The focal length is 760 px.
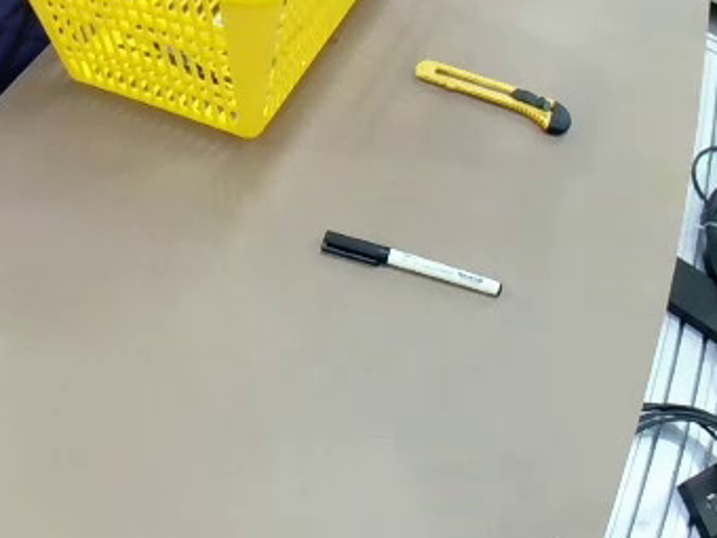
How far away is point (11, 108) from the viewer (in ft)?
2.05

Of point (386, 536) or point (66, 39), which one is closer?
point (386, 536)

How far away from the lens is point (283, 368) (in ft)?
1.70

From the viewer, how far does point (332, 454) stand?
48.8cm

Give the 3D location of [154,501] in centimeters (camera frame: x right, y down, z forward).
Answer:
(-12.8, 14.6, 45.8)

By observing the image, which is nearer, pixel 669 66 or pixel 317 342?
pixel 317 342

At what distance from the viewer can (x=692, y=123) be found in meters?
0.70

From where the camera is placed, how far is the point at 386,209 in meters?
0.60

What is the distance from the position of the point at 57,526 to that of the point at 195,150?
31.7cm

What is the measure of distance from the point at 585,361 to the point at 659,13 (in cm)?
47.1

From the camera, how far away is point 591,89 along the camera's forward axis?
70.5 centimetres

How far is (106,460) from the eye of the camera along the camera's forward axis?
468mm

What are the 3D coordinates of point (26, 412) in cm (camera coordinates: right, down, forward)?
(-22.5, 9.5, 47.9)

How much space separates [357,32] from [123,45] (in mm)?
242

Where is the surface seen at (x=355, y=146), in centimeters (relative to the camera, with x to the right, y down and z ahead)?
(-0.2, -10.2, 63.1)

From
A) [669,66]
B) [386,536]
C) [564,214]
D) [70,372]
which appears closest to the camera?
[386,536]

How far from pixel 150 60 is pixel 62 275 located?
7.01 inches

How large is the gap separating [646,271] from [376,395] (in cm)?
25.3

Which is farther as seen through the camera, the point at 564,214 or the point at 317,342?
the point at 564,214

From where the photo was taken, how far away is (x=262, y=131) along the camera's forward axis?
0.63m

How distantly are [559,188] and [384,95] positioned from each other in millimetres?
171

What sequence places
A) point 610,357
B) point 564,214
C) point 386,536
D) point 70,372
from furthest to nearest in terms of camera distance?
point 564,214, point 610,357, point 70,372, point 386,536

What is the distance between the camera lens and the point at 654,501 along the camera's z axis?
64.4 cm
